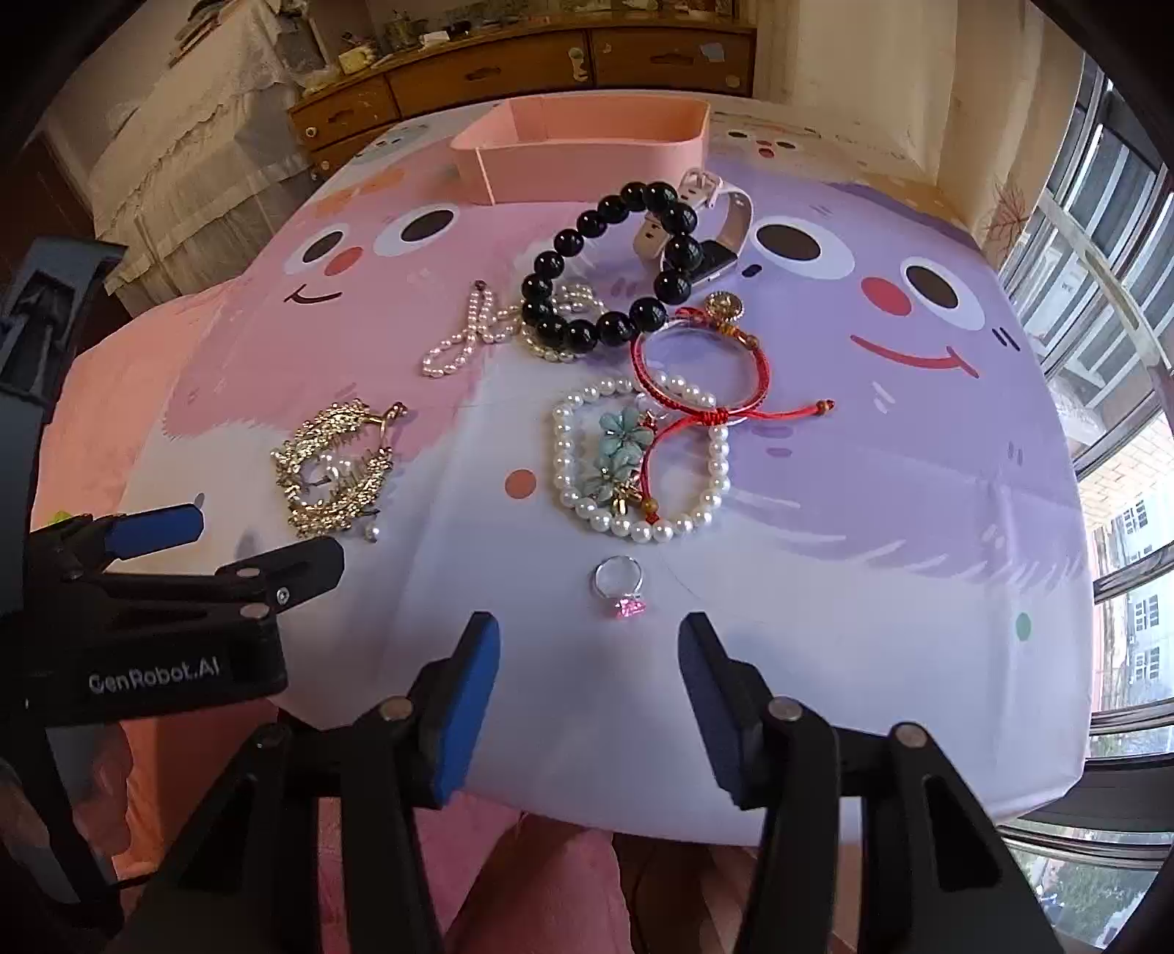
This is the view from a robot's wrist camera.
<question>Out of the open tray at pixel column 587, row 158 and the table at pixel column 916, row 557, which one is the farther away?</question>
<answer>open tray</answer>
<question>Give an estimate of the distance between the open tray at pixel column 587, row 158 and the pink stone at pixel column 621, row 583. Measure in centimetres. Digits only.</question>
<answer>25.1</answer>
<question>How far should the jaws open to grab the pink stone at pixel column 621, row 583? Measure in centimetres. Digits only.</question>
<answer>1.8</answer>
<question>i need the depth for the pink stone at pixel column 621, row 583
Measure in centimetres. Digits only.</question>
<answer>15.6</answer>
